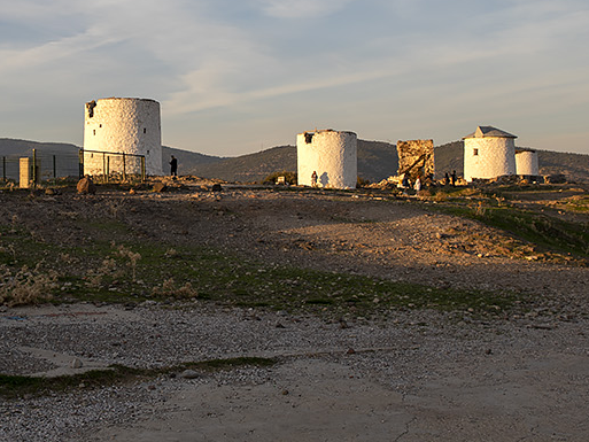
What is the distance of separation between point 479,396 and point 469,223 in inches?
658

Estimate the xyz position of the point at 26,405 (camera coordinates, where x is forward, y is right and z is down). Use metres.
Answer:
(7.33, -2.32, 1.61)

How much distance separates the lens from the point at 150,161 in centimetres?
4688

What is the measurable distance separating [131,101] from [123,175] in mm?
6660

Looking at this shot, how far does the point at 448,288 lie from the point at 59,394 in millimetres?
9701

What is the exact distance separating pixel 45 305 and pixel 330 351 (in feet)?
14.8

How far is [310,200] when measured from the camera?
2879 cm

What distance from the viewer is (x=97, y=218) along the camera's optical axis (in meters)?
23.1

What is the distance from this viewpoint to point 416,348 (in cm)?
1091

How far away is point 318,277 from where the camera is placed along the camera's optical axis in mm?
16779

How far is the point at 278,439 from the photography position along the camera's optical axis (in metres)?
6.64

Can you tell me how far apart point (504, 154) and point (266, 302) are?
187ft

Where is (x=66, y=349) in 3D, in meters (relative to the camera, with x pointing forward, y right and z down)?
(9.67, -2.60, 1.48)

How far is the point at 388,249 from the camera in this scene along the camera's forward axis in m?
21.3

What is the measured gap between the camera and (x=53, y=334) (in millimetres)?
10410

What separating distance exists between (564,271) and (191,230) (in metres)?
8.95

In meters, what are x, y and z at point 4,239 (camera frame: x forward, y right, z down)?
(18.33, -6.41, 0.46)

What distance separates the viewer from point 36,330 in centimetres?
1061

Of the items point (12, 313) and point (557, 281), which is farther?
point (557, 281)

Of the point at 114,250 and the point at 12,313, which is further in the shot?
the point at 114,250

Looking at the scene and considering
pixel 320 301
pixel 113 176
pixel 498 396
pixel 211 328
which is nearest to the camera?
pixel 498 396

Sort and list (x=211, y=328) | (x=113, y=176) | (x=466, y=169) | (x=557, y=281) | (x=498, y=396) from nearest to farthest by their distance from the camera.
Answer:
(x=498, y=396) → (x=211, y=328) → (x=557, y=281) → (x=113, y=176) → (x=466, y=169)

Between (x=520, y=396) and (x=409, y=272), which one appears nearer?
(x=520, y=396)
